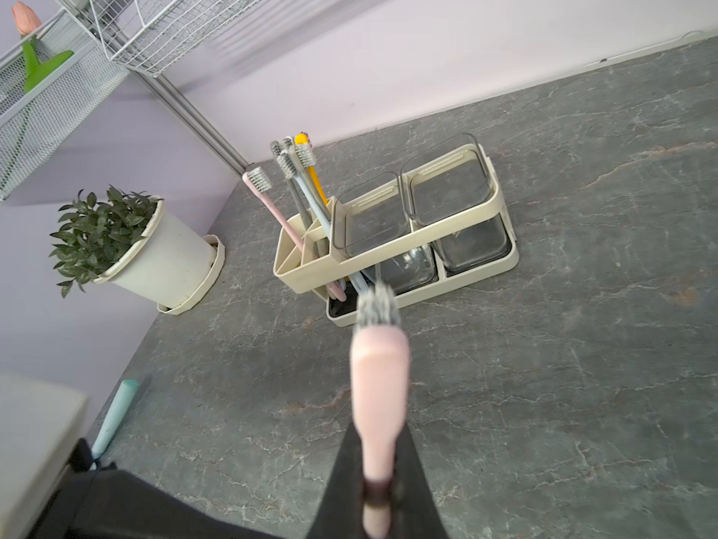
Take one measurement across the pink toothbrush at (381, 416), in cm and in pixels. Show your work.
True span: about 1.1 cm
Edge pixels: (353, 416), (405, 416)
Span in pixels = 405 - 353 = 52 px
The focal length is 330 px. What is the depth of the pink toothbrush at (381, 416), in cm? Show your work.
Depth = focal length * true span / span in pixels = 330 * 1.1 / 52 = 7.0 cm
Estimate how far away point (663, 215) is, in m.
0.290
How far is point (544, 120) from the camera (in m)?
0.420
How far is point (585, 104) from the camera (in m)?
0.399
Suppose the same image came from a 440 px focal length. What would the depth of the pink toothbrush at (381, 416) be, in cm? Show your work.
Depth = focal length * true span / span in pixels = 440 * 1.1 / 52 = 9.3 cm
